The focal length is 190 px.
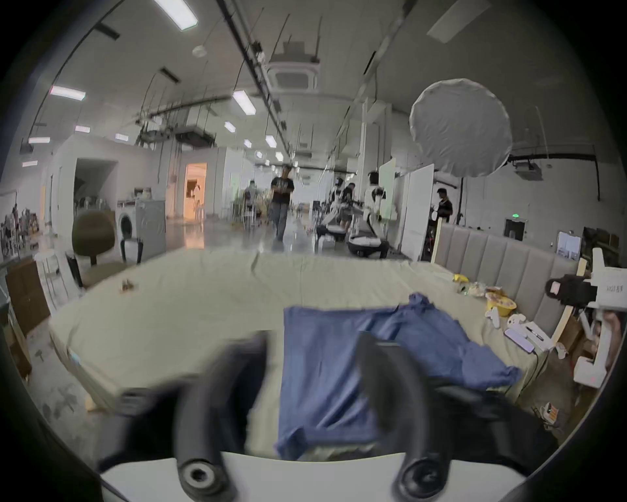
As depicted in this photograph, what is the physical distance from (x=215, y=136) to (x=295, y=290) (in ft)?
26.890

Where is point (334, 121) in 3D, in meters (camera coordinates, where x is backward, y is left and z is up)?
(-6.761, -0.892, 5.627)

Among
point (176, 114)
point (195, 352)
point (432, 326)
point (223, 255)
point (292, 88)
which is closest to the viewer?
point (195, 352)

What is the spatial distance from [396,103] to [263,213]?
644.7 cm

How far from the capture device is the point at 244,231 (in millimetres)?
4948

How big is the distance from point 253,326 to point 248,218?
18.617 feet

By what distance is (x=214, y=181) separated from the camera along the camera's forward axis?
6216 mm

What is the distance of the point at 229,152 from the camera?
616.5 centimetres

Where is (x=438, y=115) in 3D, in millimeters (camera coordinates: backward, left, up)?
(-924, -920, 1005)

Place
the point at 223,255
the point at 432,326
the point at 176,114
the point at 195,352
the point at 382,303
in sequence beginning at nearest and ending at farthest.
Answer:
the point at 195,352 → the point at 432,326 → the point at 382,303 → the point at 223,255 → the point at 176,114

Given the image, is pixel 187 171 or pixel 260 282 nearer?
pixel 260 282

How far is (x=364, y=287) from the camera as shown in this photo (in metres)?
0.815

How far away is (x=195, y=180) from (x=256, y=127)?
3.252m

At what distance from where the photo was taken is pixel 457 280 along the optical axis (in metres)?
0.937

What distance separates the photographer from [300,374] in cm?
32.7

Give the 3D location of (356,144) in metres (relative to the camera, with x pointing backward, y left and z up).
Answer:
(-6.823, -1.788, 4.477)

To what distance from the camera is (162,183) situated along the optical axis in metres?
5.321

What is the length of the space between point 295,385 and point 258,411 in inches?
3.56

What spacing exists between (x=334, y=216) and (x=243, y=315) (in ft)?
13.302

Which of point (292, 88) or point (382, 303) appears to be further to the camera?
point (292, 88)

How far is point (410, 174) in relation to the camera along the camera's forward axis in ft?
10.949

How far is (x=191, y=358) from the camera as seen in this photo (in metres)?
0.310

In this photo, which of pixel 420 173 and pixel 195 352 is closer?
pixel 195 352
